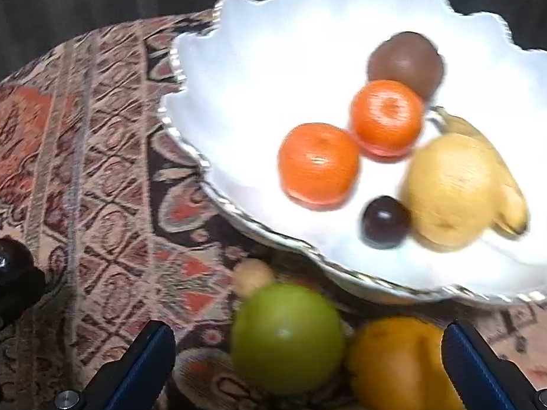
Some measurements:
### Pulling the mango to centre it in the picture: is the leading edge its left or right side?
Left

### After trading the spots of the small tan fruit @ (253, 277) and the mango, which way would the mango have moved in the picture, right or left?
Left

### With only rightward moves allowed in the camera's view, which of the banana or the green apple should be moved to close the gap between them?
The green apple

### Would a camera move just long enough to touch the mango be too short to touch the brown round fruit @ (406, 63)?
Yes

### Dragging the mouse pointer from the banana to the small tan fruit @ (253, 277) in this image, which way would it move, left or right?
Left

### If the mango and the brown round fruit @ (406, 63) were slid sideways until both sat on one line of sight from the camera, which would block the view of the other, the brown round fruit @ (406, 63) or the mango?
The mango

